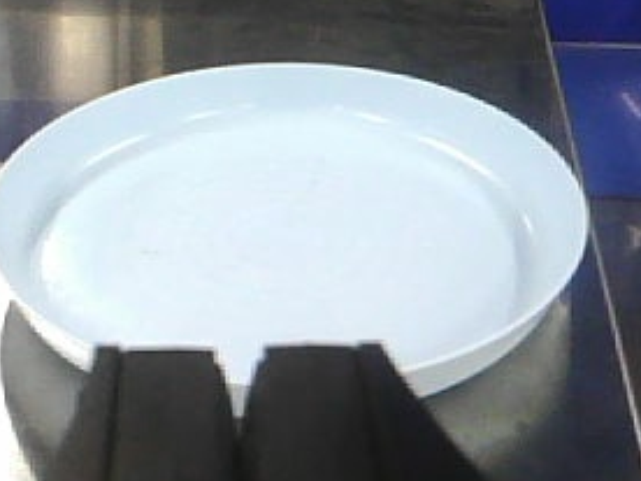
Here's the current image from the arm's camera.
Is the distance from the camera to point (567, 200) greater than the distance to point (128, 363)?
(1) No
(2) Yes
2
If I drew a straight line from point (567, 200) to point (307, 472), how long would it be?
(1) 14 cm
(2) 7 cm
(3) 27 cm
3
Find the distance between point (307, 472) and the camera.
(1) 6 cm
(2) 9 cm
2
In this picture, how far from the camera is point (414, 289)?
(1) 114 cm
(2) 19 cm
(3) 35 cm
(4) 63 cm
3
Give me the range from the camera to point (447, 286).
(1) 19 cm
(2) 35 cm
2
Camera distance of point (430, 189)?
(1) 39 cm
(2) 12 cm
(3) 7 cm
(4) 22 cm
1
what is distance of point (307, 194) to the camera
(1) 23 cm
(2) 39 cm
2
